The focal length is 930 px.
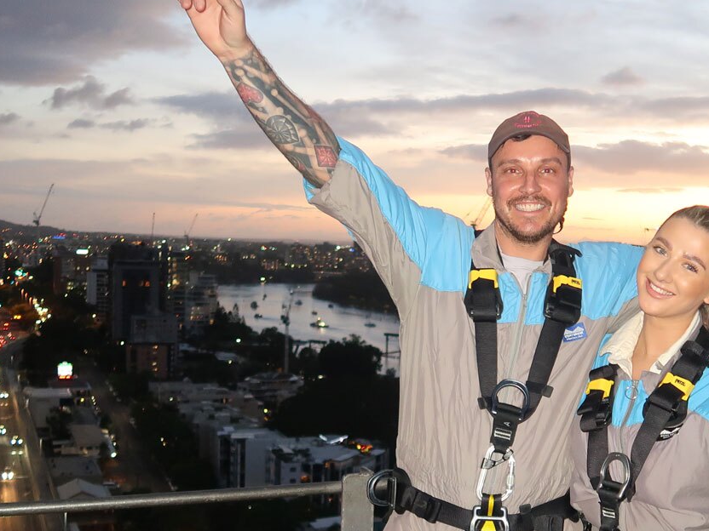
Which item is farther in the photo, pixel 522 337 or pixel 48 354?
pixel 48 354

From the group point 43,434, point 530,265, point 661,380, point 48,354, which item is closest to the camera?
point 661,380

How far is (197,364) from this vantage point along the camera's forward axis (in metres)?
58.4

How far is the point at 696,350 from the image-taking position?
1624mm

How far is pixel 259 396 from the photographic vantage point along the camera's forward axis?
163ft

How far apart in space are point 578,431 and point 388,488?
15.9 inches

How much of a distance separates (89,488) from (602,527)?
31.4 m

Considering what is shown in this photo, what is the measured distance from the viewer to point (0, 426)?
46130 millimetres

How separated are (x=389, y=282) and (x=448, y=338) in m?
0.21

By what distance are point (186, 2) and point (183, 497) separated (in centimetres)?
105

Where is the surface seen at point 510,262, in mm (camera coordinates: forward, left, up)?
(1966, -333, 6)

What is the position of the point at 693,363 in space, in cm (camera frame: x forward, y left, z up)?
(161, -61, -18)

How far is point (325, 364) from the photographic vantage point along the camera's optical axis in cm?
5136

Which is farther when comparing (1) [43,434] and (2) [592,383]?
(1) [43,434]

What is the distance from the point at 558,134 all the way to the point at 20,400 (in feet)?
181

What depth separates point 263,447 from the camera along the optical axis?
31704 millimetres

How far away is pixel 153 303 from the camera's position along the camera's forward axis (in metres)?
64.9

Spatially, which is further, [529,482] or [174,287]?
[174,287]

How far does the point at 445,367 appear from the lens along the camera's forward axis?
1.90 meters

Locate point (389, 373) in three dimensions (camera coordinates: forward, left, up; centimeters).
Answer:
(5569, -217, -649)

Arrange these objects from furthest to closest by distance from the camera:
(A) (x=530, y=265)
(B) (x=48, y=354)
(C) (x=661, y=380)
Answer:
1. (B) (x=48, y=354)
2. (A) (x=530, y=265)
3. (C) (x=661, y=380)

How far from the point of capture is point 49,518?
101 ft

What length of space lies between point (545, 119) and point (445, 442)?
758 millimetres
